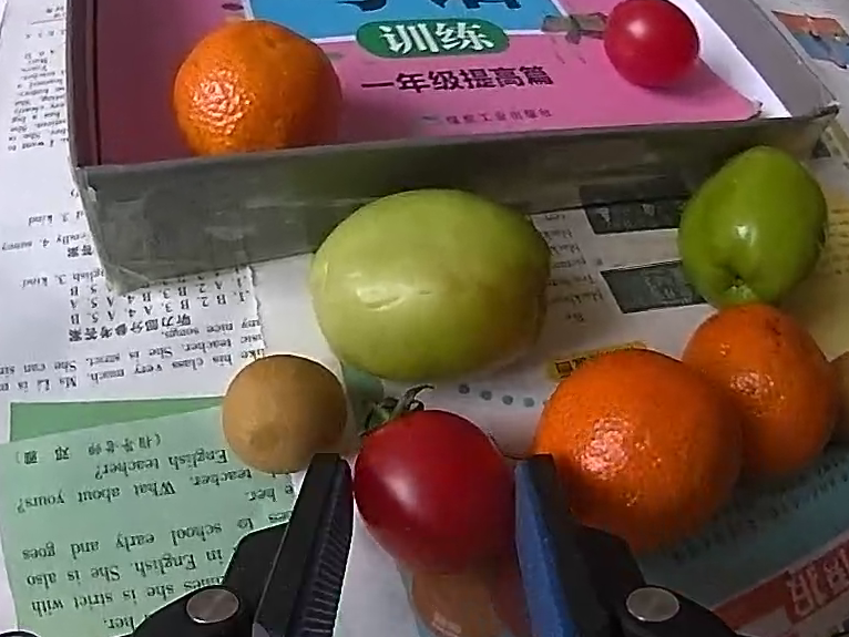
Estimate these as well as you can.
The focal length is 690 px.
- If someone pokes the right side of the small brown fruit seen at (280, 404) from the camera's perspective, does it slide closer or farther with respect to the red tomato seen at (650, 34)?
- Farther
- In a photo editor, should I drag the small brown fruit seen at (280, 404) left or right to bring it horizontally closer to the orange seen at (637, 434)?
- Right
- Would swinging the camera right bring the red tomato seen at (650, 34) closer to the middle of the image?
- Yes
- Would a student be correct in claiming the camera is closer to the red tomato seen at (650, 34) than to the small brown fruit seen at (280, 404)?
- No
